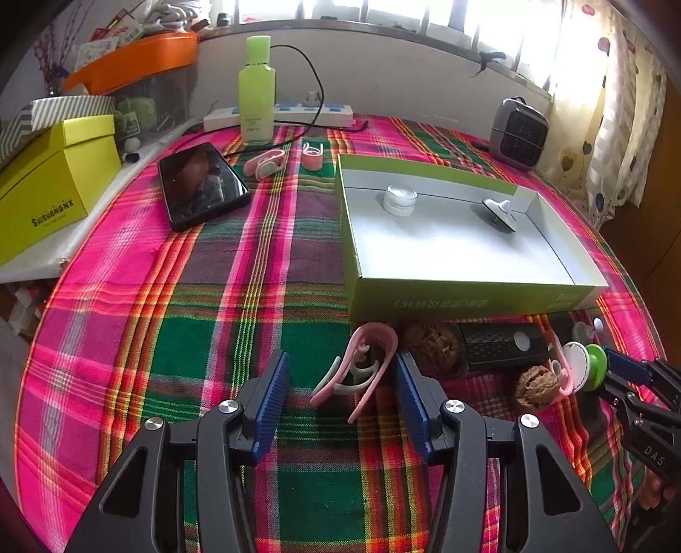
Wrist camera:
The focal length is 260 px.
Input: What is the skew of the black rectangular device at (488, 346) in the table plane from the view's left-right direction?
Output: 0°
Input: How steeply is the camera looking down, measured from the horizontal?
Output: 49°
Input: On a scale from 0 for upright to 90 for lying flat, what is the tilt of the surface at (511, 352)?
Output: 82°
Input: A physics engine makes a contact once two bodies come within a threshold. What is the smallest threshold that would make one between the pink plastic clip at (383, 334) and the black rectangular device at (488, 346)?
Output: 34 millimeters
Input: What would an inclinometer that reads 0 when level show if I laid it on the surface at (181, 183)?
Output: 3°
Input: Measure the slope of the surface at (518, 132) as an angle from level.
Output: 84°
